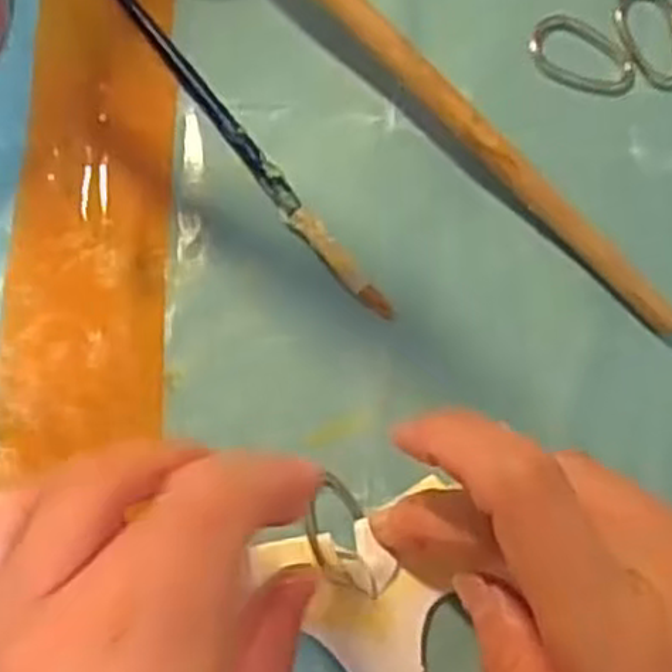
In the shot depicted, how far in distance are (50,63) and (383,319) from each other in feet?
0.419

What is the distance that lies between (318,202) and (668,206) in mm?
111

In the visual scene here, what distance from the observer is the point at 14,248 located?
28.6 centimetres

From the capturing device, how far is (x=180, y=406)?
0.292m

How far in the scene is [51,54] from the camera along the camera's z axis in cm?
30.0

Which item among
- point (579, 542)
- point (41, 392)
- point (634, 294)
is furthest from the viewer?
point (634, 294)

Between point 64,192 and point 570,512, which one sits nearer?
point 570,512

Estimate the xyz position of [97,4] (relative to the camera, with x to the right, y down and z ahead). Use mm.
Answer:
(-74, -101, 306)

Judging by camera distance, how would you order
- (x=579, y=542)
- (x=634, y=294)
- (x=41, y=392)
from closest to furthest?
(x=579, y=542) → (x=41, y=392) → (x=634, y=294)

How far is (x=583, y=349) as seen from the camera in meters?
0.321

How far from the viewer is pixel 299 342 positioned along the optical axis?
302 millimetres

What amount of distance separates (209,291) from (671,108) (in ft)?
0.529

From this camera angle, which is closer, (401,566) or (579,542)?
(579,542)

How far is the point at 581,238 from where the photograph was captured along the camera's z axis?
31.1 cm

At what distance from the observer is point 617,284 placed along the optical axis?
0.315 metres

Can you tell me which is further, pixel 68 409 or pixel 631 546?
pixel 68 409

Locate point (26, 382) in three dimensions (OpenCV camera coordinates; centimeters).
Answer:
(-9.1, 1.3, 28.2)

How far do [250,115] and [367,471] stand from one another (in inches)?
4.53

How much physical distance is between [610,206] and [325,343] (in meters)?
0.101

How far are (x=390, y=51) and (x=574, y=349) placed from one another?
10.6 cm

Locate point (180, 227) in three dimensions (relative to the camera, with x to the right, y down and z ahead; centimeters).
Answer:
(-4.7, -3.3, 30.1)

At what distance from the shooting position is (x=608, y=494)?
249 millimetres

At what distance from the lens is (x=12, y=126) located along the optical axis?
11.65 inches
